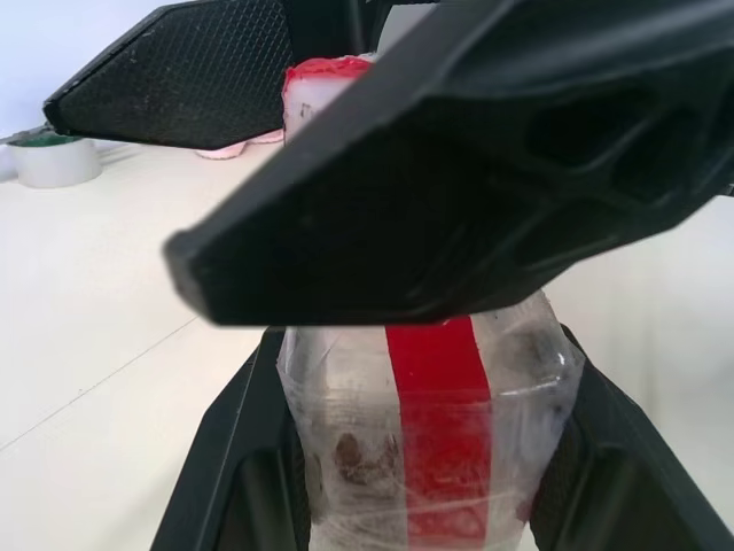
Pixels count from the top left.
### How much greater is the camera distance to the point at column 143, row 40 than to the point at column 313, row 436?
About 23 mm.

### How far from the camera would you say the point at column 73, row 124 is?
About 81 mm.

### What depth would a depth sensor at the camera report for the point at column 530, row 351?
About 62 mm.

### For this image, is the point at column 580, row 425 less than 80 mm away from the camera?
Yes.

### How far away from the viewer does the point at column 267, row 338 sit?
About 77 mm.

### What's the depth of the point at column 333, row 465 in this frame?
About 63 mm.

